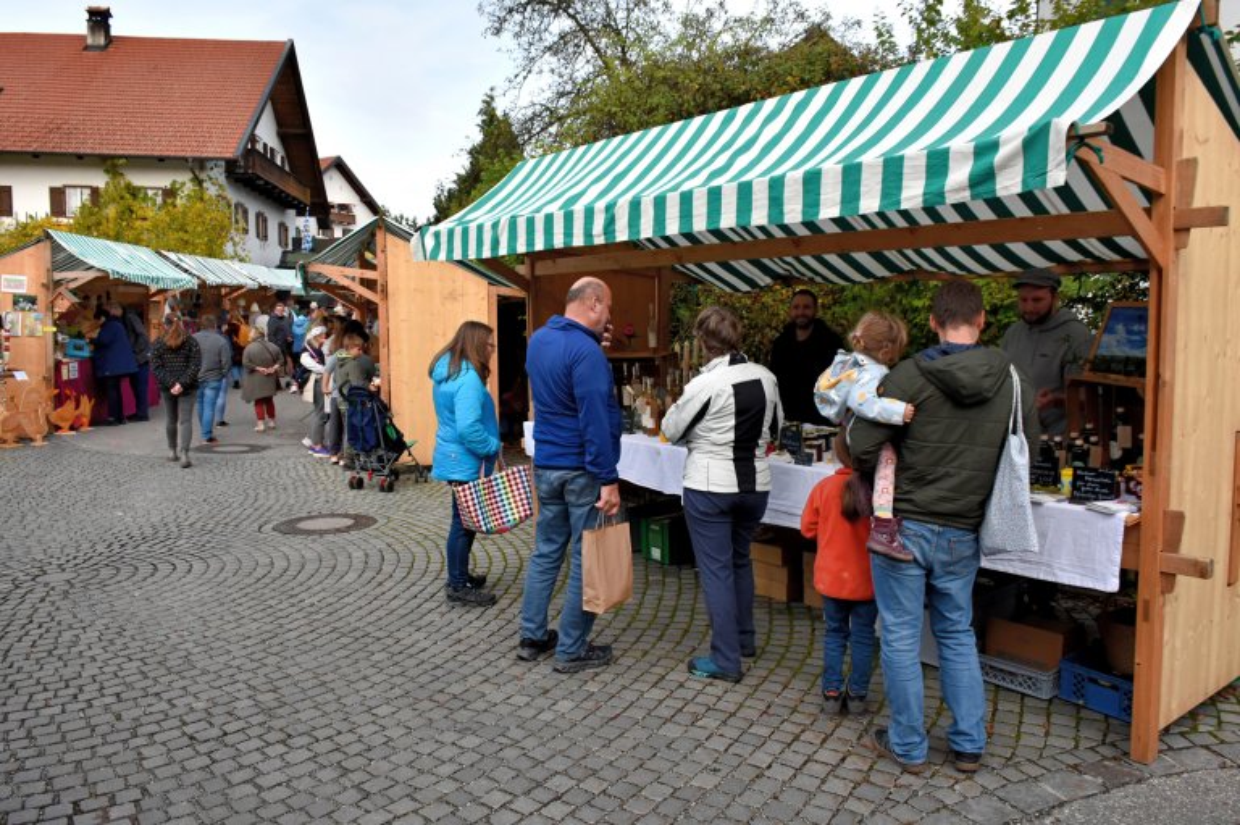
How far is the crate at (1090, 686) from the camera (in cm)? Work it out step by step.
Edges: (1059, 675), (1132, 703)
Physical size ≈ 34.7 cm
Size in pixels = √((1132 − 1059)² + (703 − 675)²) = 78 px
Focal length ≈ 910 px
Depth = focal length × physical size / size in pixels = 910 × 34.7 / 78 = 404.8 cm
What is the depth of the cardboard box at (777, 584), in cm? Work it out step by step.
Edges: (754, 582), (802, 582)
Physical size ≈ 30.4 cm
Size in pixels = 802 − 754 = 48 px
Depth = focal length × physical size / size in pixels = 910 × 30.4 / 48 = 576.3 cm
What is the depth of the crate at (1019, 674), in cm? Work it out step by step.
Edges: (981, 671), (1058, 683)
Physical size ≈ 36.5 cm
Size in pixels = √((1058 − 981)² + (683 − 671)²) = 78 px
Depth = focal length × physical size / size in pixels = 910 × 36.5 / 78 = 425.8 cm
